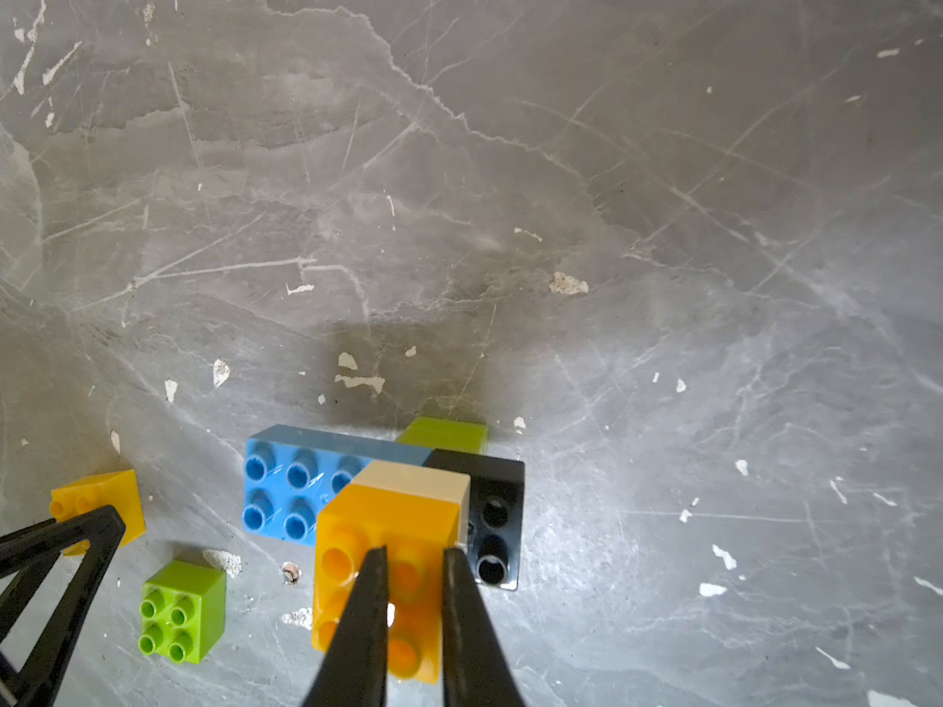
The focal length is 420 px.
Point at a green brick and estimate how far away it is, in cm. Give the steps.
Pixel: (184, 591)
Edges: (140, 610), (224, 613)
Span in the image = sqrt((224 - 140)**2 + (613 - 610)**2) = 84 px
Actual span ~ 3.6 cm
Depth = focal length * actual span / span in the image = 420 * 3.6 / 84 = 18.0 cm
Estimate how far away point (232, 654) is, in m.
0.20
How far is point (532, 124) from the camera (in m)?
0.17
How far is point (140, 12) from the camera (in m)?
0.19
